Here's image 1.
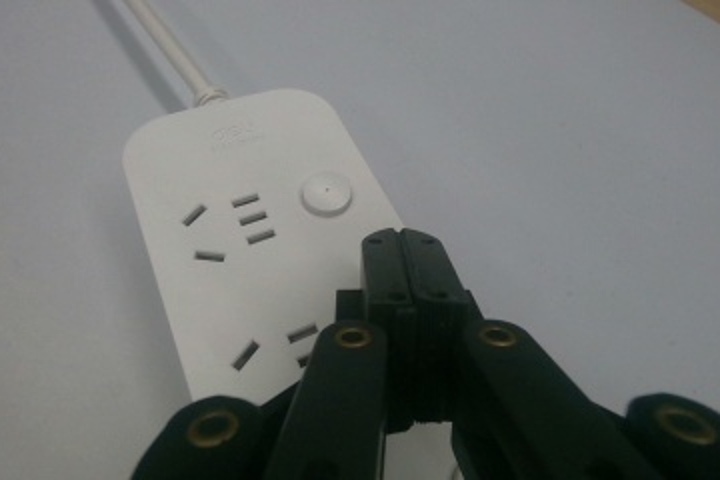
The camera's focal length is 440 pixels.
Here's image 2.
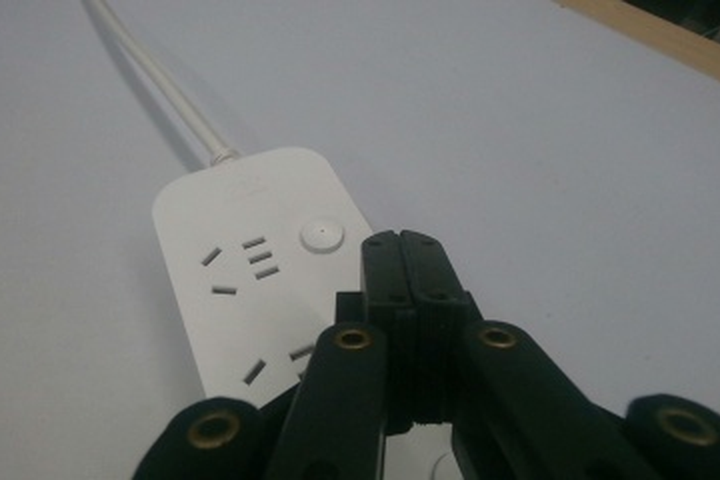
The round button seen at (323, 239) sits 146 millimetres from the camera.
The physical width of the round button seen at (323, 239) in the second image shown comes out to 14 millimetres.
